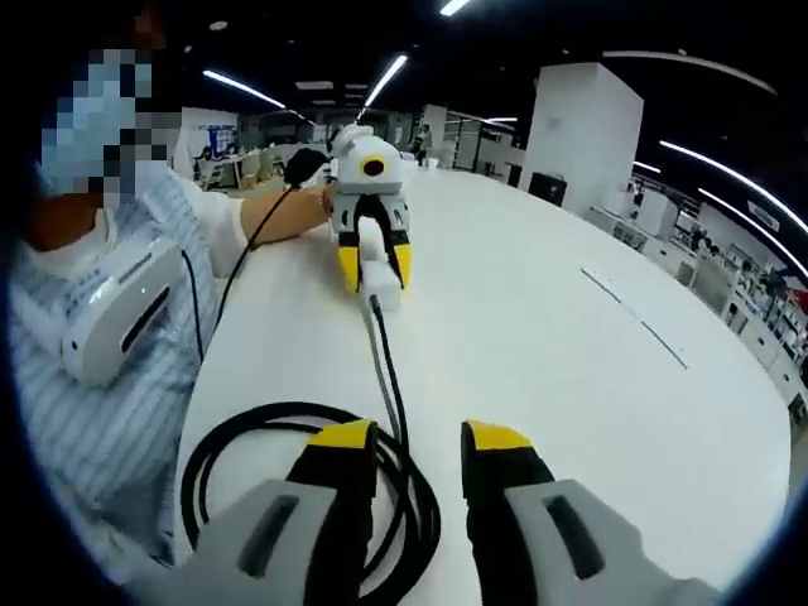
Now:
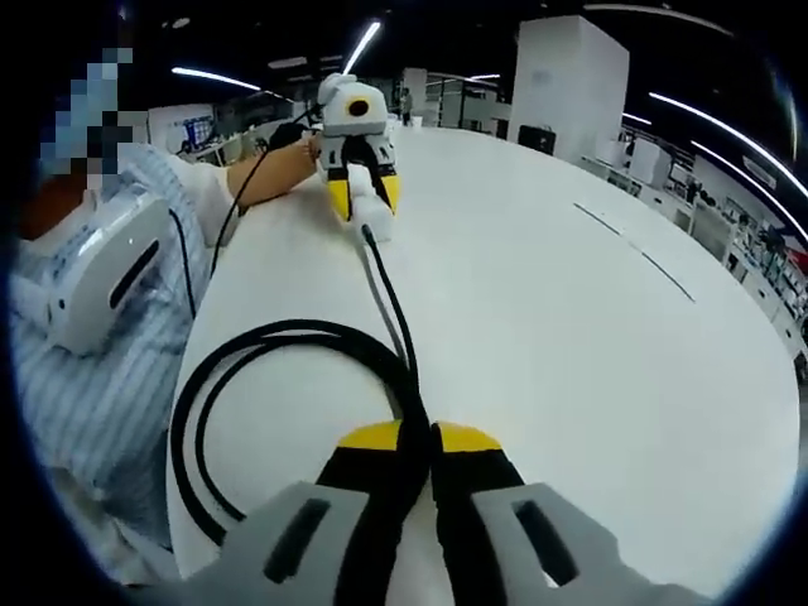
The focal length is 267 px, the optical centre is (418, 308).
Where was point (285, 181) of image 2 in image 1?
[298, 226]
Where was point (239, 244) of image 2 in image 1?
[247, 291]
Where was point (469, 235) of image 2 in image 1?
[473, 307]
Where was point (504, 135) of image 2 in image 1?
[516, 182]
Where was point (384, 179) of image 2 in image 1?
[396, 248]
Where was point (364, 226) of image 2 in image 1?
[372, 297]
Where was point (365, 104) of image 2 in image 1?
[380, 164]
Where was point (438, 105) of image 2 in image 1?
[455, 144]
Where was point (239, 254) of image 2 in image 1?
[247, 302]
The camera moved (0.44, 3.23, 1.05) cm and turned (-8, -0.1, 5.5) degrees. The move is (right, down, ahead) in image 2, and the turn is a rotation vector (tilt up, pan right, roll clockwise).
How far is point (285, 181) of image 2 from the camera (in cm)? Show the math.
Match in image 1: (298, 226)
Lens distortion: too large to triangulate
Depth ≈ 35.0 cm
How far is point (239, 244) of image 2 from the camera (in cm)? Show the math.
Match in image 1: (247, 291)
Lens distortion: too large to triangulate
Depth ≈ 25.8 cm
